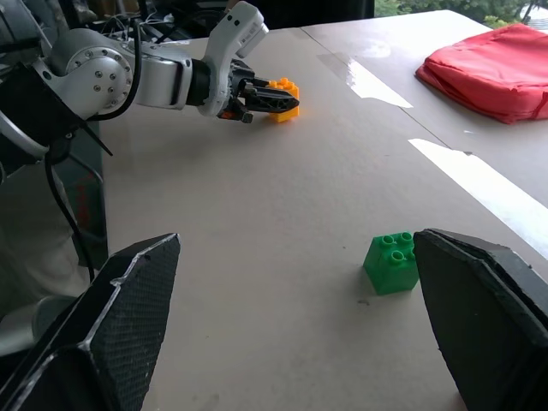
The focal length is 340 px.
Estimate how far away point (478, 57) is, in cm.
50.7
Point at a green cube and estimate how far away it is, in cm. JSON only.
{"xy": [389, 265], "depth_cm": 23.5}
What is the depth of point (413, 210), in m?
0.316
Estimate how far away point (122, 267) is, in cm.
7.1
